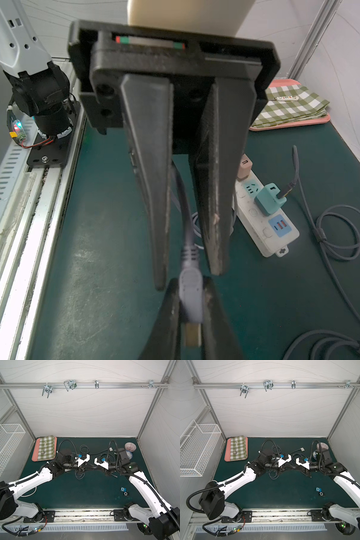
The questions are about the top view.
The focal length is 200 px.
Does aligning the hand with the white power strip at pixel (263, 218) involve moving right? Yes.
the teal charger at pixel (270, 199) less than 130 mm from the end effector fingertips No.
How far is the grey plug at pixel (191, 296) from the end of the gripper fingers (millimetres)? 16
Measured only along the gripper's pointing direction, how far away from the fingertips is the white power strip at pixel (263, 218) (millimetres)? 256
